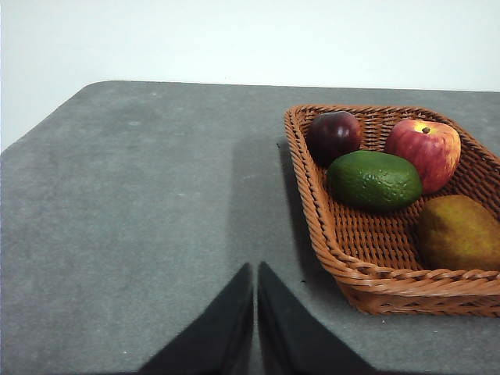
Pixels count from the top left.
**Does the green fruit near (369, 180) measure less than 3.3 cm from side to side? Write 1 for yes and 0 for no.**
0

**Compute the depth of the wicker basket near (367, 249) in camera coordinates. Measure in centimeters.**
Approximately 29.4 cm.

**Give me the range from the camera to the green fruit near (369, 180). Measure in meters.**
Depth: 0.311 m.

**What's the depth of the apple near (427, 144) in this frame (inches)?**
Somewhere near 13.1 in.

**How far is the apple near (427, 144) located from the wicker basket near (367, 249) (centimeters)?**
Roughly 12.1 cm in a straight line.

